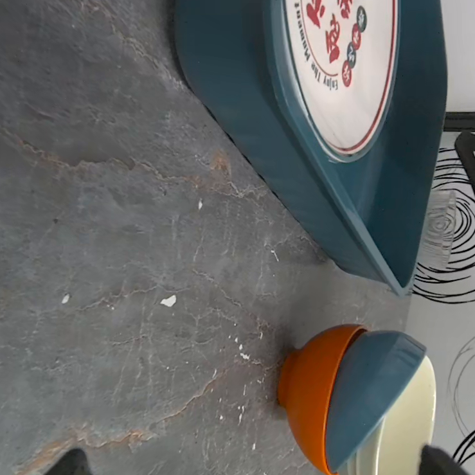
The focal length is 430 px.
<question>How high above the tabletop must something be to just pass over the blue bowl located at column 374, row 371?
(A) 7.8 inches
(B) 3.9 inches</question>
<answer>B</answer>
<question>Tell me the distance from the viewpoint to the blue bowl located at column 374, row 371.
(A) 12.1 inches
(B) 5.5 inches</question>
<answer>A</answer>
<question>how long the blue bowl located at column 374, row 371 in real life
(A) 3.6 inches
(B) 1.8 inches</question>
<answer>A</answer>
